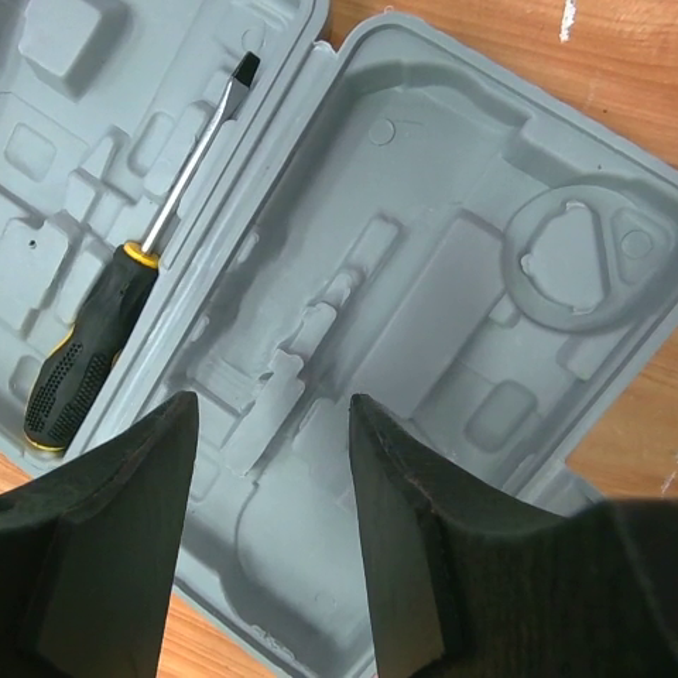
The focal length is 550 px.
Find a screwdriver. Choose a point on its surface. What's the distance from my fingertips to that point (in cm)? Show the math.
Where the fingertips would meet: pixel (271, 407), depth ≈ 14.9 cm
Screwdriver: pixel (71, 377), depth ≈ 19.1 cm
Ahead = object depth - fingertip depth = 19.1 - 14.9 = 4.2 cm
Right of the fingertips ≈ -7.2 cm
Down from the fingertips ≈ -0.5 cm
Distance = √(ahead² + right² + down²) = √(4.2² + (-7.2)² + (-0.5)²) = 8.4 cm
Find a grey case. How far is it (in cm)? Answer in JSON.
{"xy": [407, 232], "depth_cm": 17.8}
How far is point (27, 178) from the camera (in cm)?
21.0
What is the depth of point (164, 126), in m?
0.193
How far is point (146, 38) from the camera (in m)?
0.191
